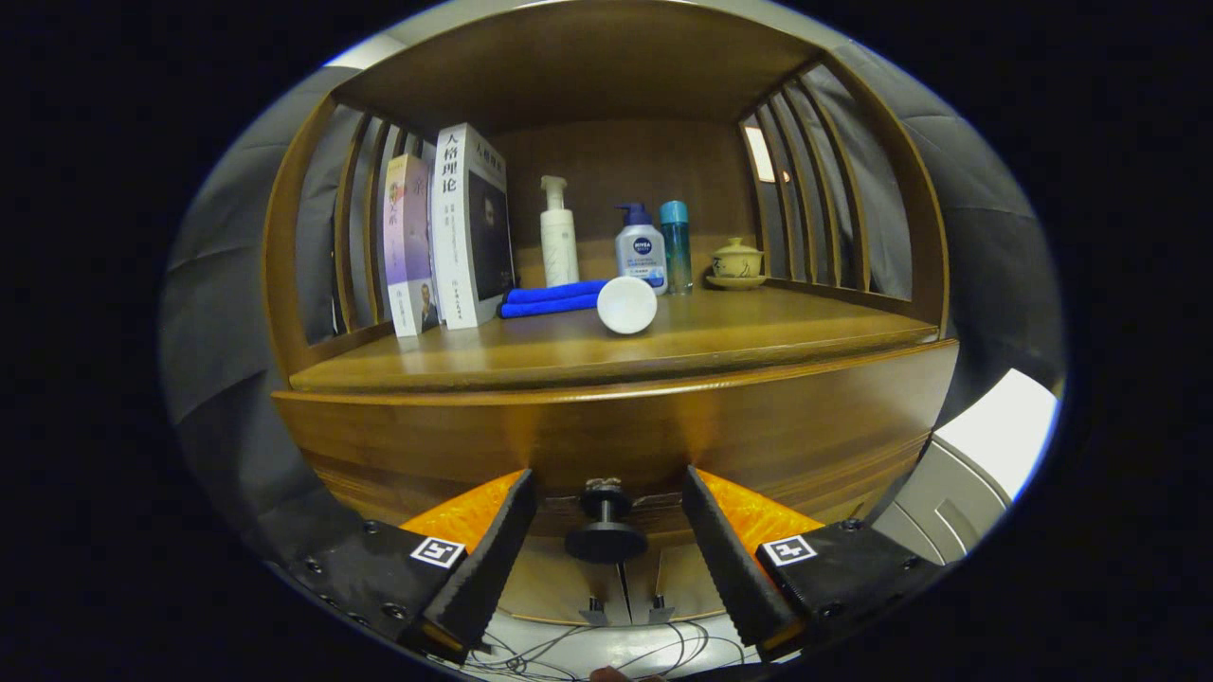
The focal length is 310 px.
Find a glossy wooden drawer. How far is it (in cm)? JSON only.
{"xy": [607, 445], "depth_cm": 13.3}
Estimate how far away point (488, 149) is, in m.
0.29
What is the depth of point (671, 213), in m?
0.35
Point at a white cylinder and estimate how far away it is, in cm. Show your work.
Position in the image: (625, 305)
Endpoints: (596, 305), (657, 305)
Size in the image = 657 − 596 = 61 px
Physical size ≈ 3.7 cm
Distance = focal length × physical size ÷ size in the image = 310 × 3.7 ÷ 61 = 18.8 cm
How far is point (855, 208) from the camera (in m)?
0.21
